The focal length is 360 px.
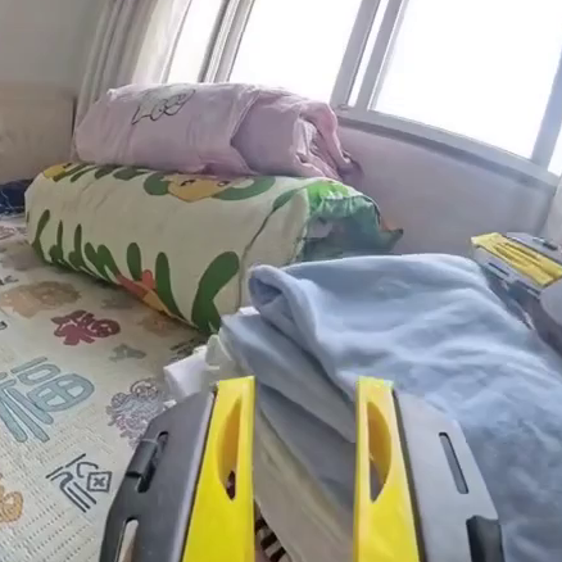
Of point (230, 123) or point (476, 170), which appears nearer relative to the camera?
point (230, 123)

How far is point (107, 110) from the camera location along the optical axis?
981mm

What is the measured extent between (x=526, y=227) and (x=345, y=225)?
569 millimetres

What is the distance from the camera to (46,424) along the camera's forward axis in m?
0.365

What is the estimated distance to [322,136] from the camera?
79.5 centimetres

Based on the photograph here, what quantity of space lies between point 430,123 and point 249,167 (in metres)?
0.826

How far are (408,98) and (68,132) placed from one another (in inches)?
66.84

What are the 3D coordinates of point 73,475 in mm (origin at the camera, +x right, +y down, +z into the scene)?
(-224, 188, 306)

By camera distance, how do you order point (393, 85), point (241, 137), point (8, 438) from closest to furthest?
point (8, 438), point (241, 137), point (393, 85)

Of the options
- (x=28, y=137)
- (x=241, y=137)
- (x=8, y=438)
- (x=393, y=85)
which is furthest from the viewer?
(x=28, y=137)

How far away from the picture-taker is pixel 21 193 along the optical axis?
146.7 centimetres

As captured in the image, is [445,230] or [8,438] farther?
[445,230]

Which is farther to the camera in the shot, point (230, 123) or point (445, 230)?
point (445, 230)

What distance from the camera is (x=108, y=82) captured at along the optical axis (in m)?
1.420

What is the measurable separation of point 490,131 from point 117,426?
134.1 centimetres

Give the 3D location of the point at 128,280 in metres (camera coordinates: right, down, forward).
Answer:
(-0.308, -0.011, 0.711)

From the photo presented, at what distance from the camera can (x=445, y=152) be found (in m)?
0.990

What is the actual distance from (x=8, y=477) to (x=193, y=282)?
0.410 meters

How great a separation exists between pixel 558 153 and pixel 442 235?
54.0 cm

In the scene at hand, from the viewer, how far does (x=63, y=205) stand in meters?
0.859

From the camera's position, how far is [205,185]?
69.7cm

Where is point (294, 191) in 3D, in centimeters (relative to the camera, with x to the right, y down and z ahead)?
(2.2, -15.4, 62.3)

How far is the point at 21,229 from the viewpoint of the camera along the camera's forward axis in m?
1.190
